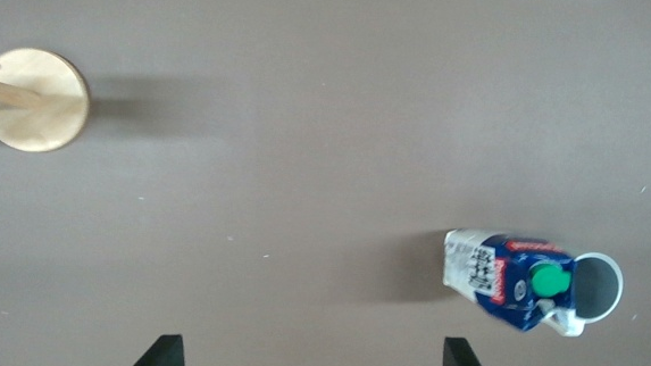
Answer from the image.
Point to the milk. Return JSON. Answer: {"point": [503, 276]}
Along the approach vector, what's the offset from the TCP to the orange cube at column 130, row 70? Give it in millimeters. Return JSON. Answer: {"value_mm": null}
